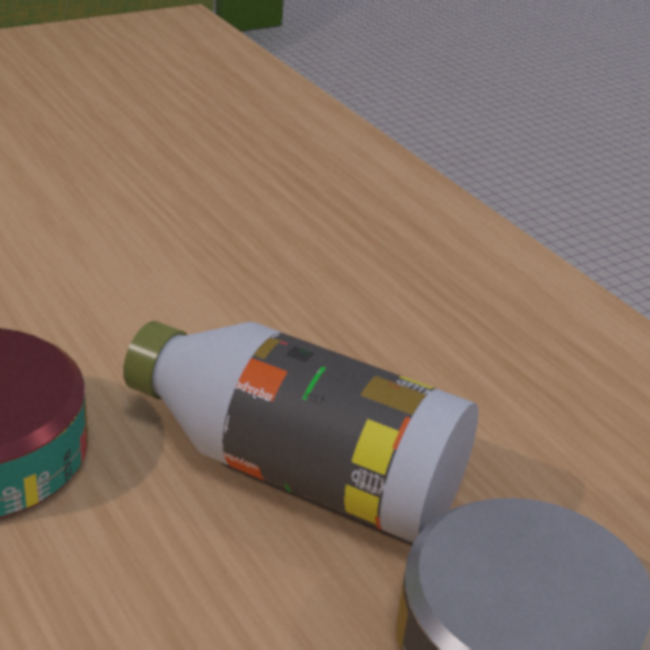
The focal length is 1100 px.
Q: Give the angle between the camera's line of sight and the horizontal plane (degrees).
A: 35
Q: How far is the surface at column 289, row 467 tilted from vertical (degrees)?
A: 1
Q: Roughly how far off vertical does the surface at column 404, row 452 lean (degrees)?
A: 45
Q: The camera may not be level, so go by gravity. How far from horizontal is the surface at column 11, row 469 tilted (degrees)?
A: 90
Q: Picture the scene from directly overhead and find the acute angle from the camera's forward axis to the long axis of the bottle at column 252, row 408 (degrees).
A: 66
